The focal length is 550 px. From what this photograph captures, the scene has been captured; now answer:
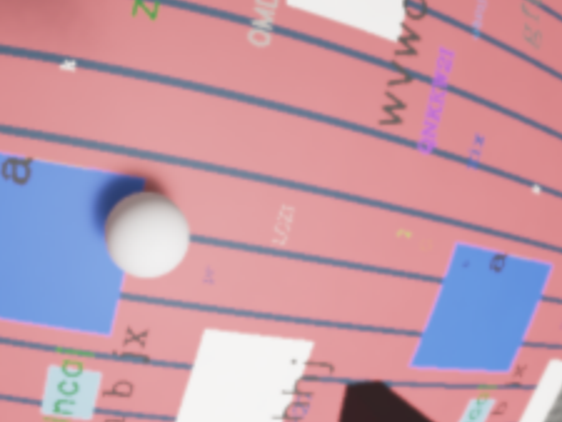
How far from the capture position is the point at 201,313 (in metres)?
0.317

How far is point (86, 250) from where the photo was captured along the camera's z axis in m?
0.282

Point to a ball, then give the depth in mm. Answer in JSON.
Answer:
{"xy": [146, 235], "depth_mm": 249}

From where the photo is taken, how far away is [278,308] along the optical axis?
0.335 m

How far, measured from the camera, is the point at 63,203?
0.271 meters

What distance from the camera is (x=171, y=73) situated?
274mm

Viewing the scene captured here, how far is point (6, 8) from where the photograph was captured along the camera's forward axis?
0.235 m

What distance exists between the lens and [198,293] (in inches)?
12.33

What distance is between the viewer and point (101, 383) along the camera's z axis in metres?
0.307
